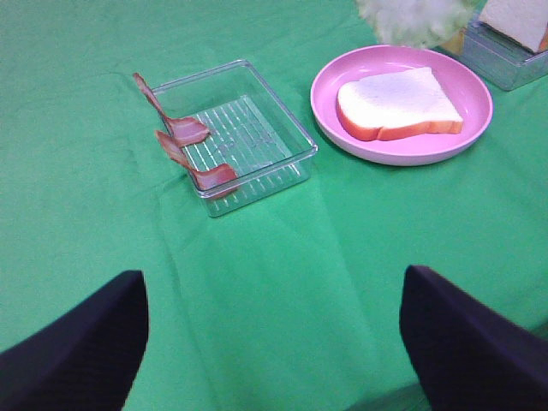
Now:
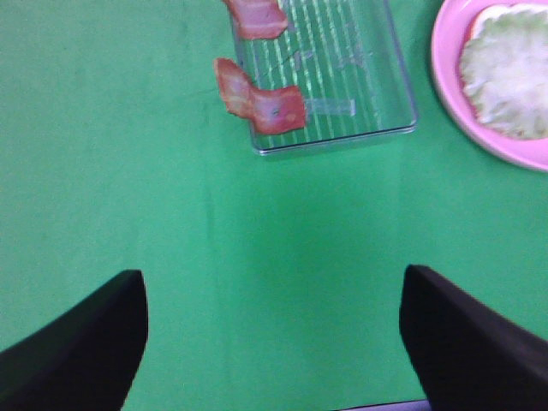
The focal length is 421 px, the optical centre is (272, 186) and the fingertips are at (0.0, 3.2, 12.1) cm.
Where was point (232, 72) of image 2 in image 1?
[170, 140]
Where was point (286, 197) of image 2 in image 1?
[237, 240]
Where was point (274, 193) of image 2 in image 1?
[226, 240]
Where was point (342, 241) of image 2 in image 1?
[294, 261]
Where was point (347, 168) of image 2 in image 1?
[281, 206]
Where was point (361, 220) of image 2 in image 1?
[305, 239]
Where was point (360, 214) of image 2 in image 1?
[302, 235]
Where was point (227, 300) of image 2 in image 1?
[202, 345]
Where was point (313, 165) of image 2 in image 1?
[253, 211]
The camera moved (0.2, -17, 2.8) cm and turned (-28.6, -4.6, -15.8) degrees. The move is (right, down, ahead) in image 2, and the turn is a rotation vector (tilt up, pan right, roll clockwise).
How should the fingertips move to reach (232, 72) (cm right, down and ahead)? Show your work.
Match in image 1: (170, 140)
Lens distortion: small
With the camera's turn undone = (170, 140) rotated by (28.6, 4.6, 15.8) degrees = (240, -131)
Disparity in y = -131 - 72 = -203 px
Pixels from centre = -131 - 186 = -317 px
Depth = (focal length × move down - pixels from centre × move ahead) / disparity = (421 × (-17) - (-317) × 2.8) / (-203) = (-7157 - (-887.6)) / (-203) = -6269.4 / (-203) = 30.9 cm
Right of the camera = (x - centre x) × depth / focal length = (232 - 272) × 30.9 / 421 = -2.9 cm
Down from the camera = (y - centre y) × depth / focal length = (72 - 186) × 30.9 / 421 = -8.4 cm
Offset = (right, down, depth) - fingertips = (-2.9, -8.4, 30.9) - (0.0, 3.2, 12.1) = (-2.9, -11.6, 18.8) cm
Between the fingers? no
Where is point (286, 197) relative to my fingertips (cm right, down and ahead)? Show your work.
Match in image 1: (237, 240)
Lens distortion: small
With the camera's turn undone = (237, 240) rotated by (28.6, 4.6, 15.8) degrees = (286, 17)
Disparity in y = 17 - 197 = -180 px
Pixels from centre = 17 - 186 = -169 px
Depth = (focal length × move down - pixels from centre × move ahead) / disparity = (421 × (-17) - (-169) × 2.8) / (-180) = (-7157 - (-473.2)) / (-180) = -6683.8 / (-180) = 37.1 cm
Right of the camera = (x - centre x) × depth / focal length = (286 - 272) × 37.1 / 421 = 1.2 cm
Down from the camera = (y - centre y) × depth / focal length = (197 - 186) × 37.1 / 421 = 1.0 cm
Offset = (right, down, depth) - fingertips = (1.2, 1.0, 37.1) - (0.0, 3.2, 12.1) = (1.2, -2.2, 25.0) cm
Between the fingers? no
